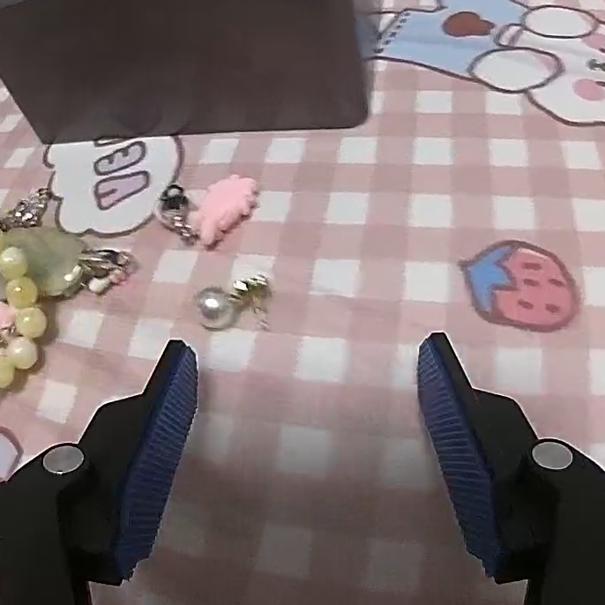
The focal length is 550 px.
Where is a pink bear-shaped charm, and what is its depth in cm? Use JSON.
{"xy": [230, 199], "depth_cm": 16.4}
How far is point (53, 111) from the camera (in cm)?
19.9
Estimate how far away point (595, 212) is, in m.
0.14
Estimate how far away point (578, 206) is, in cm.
14.5
